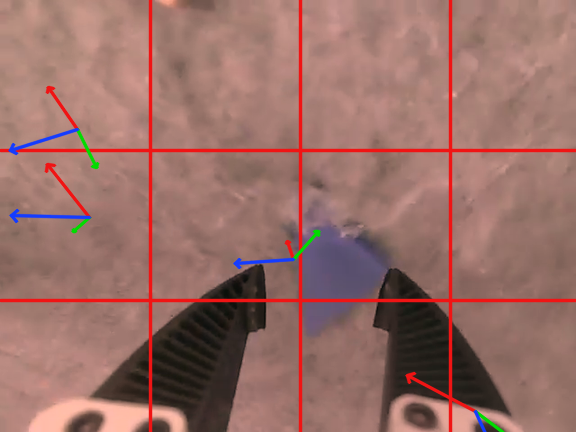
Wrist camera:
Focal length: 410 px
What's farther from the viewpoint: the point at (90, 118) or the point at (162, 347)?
point at (90, 118)
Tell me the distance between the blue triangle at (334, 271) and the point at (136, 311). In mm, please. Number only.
91
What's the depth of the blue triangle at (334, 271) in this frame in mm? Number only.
163
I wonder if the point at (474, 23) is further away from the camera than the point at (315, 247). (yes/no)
No.
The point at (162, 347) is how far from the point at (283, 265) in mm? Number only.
79
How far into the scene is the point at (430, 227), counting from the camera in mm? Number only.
151
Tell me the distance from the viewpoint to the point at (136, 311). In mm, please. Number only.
184
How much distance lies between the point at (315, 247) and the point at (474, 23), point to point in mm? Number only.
90
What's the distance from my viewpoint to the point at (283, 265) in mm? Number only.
165
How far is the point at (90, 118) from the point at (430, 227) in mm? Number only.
128
